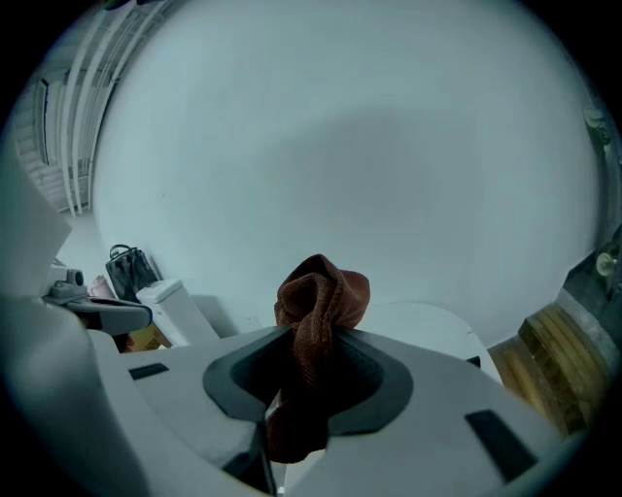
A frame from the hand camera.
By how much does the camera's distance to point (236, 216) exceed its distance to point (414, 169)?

134 millimeters

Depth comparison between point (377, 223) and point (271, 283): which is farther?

Point (271, 283)

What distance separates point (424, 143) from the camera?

218 millimeters

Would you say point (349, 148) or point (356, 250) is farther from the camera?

Point (356, 250)

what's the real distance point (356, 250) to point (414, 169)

222 millimeters

